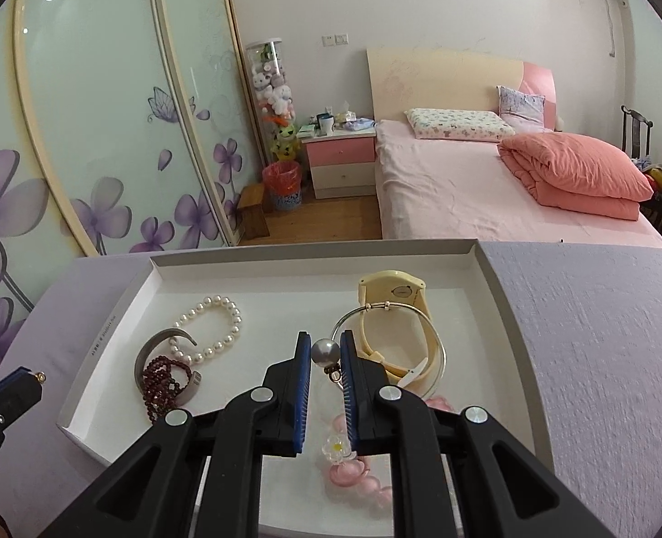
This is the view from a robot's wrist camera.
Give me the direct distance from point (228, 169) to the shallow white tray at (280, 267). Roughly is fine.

~1.6 m

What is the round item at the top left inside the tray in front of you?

It is a bracelet of white, pearl-like beads.

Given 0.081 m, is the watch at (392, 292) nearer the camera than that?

No

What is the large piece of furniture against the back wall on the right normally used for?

Sleeping

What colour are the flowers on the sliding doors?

Purple

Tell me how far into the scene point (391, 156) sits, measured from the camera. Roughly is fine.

~1.3 m

